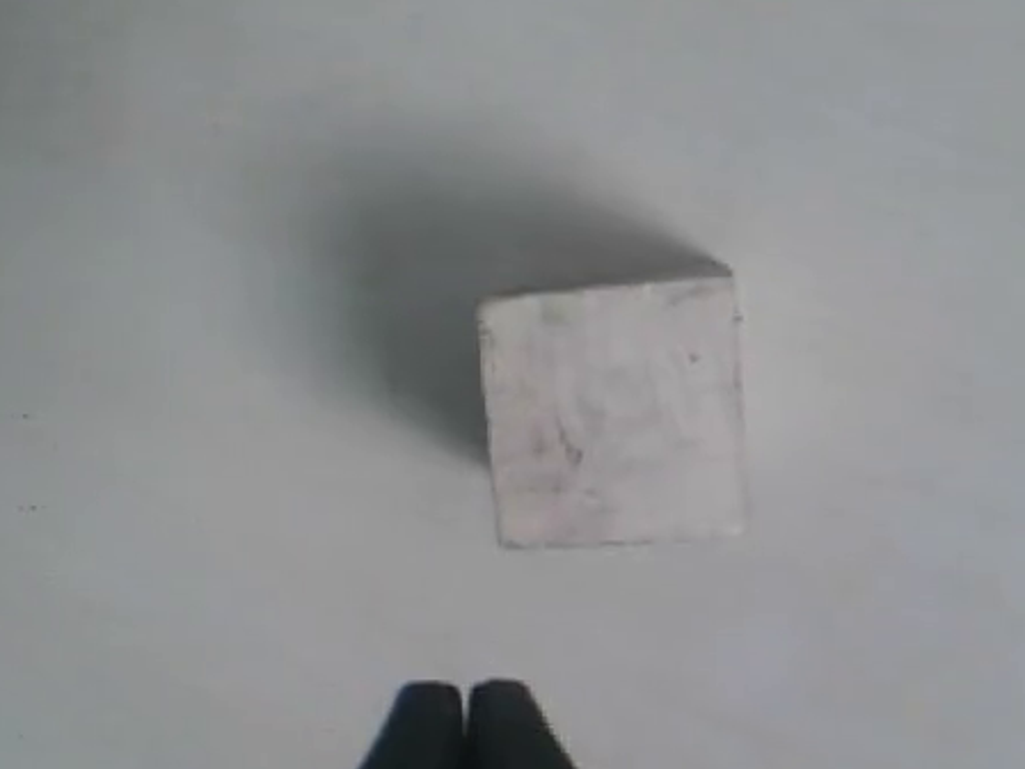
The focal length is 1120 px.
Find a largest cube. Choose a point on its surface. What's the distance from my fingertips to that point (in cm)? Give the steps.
Where the fingertips would meet: pixel (453, 753), depth ≈ 12.0 cm
Largest cube: pixel (612, 383), depth ≈ 16.8 cm
Forward = object depth - fingertip depth = 16.8 - 12.0 = 4.8 cm
Right of the fingertips ≈ 2.3 cm
Down from the fingertips ≈ -4.2 cm
Total distance = sqrt(forward^2 + right^2 + down^2) = sqrt(4.8^2 + 2.3^2 + (-4.2)^2) = 6.8 cm
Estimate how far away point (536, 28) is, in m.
0.202
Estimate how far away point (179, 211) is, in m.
0.224
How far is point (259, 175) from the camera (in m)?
0.219
